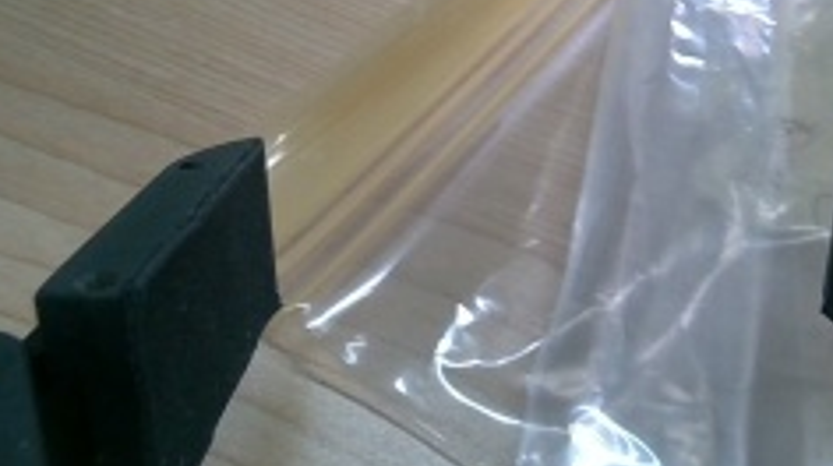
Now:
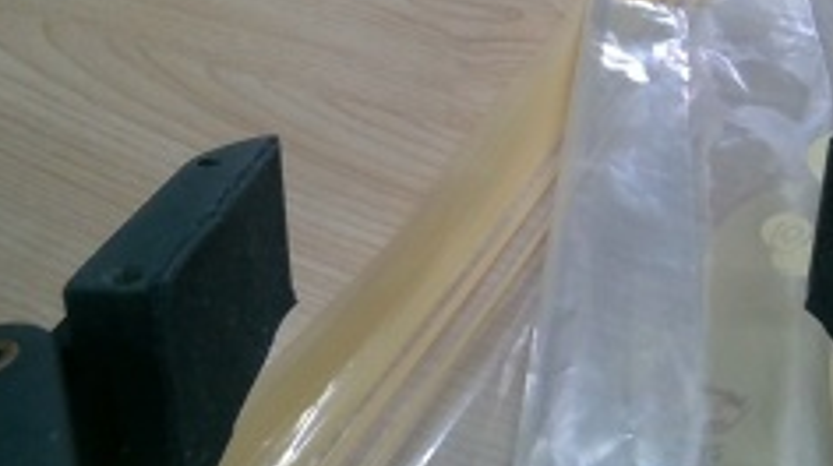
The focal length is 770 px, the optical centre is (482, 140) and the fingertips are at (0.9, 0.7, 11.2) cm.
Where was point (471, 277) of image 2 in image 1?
[538, 14]
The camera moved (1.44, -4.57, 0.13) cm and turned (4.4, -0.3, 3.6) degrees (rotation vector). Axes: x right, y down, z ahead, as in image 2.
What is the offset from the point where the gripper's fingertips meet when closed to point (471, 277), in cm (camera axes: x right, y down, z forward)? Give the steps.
Same point in image 1: (538, 14)
Lens distortion: small
Corrected for the turn = (538, 14) rotated by (-4.4, 0.3, -3.6) degrees = (535, 71)
Shift in y = 71 - 277 = -206 px
Pixels from centre = 71 - 140 = -69 px
Depth = (focal length · move down - pixels from centre · move ahead) / shift = (770 · (-4.57) - (-69) · 0.13) / (-206) = (-3518.9 - (-8.97)) / (-206) = -3509.93 / (-206) = 17.0 cm
Right of the camera = (x - centre x) · depth / focal length = (471 - 482) · 17.0 / 770 = -0.2 cm
Down from the camera = (y - centre y) · depth / focal length = (277 - 140) · 17.0 / 770 = 3.0 cm
From the fingertips = (right, down, depth) - fingertips = (-0.2, 3.0, 17.0) - (0.9, 0.7, 11.2) = (-1.1, 2.3, 5.8) cm
Between the fingers? no
